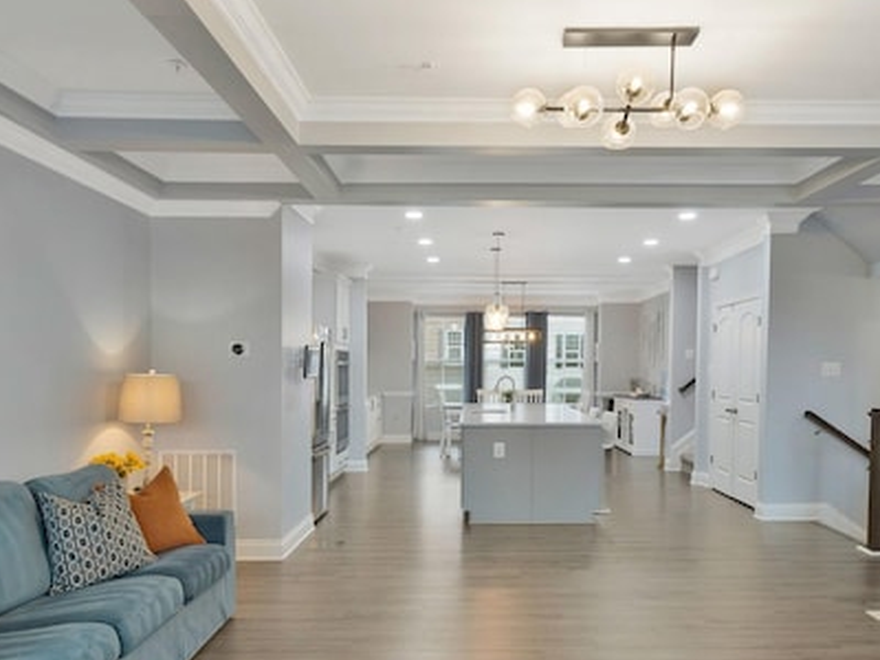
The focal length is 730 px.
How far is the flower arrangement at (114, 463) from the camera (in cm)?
462.9
